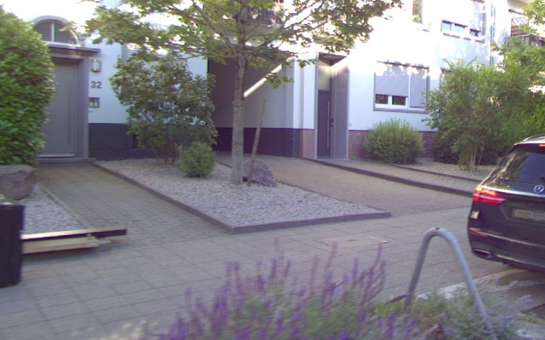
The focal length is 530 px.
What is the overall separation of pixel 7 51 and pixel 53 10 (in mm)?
3684

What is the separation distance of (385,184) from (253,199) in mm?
4069

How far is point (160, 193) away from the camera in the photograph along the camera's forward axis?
31.3 feet

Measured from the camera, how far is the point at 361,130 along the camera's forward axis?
1777cm

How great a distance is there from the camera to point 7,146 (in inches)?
379

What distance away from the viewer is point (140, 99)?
12598 mm

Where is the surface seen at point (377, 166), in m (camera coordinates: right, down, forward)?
(3.03, -0.09, 15.08)

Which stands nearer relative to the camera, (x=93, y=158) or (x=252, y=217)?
(x=252, y=217)

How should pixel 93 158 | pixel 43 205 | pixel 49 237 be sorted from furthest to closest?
pixel 93 158, pixel 43 205, pixel 49 237

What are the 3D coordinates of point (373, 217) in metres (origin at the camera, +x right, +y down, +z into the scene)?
(1.62, 0.74, 8.34)

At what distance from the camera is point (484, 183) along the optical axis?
4.84 m

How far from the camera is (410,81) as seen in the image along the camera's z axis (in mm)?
18921

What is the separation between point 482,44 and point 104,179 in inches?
638

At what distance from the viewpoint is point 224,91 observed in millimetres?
20621

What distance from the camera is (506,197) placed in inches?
180

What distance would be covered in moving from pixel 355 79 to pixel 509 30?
884 centimetres

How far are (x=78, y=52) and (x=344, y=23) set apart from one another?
23.8ft

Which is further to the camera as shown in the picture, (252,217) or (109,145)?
(109,145)

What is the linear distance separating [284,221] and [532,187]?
3.93 meters

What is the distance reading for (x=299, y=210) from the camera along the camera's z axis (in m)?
8.42

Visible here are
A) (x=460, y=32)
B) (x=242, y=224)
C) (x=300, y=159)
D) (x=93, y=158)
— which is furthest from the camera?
(x=460, y=32)

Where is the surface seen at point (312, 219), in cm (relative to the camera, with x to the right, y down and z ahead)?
(62, 71, 794)

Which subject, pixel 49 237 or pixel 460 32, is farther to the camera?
pixel 460 32
